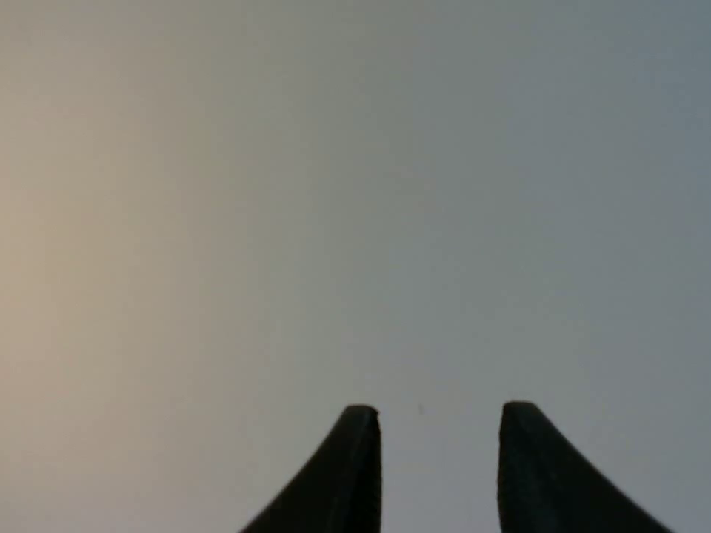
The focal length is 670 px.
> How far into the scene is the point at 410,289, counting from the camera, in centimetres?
37.4 centimetres.
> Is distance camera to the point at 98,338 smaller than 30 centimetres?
No.
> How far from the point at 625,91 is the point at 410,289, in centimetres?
15.5 centimetres.
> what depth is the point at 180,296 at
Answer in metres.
0.398 metres.
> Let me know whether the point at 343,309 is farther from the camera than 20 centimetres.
Yes.
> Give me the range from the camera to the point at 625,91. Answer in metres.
0.343 metres.
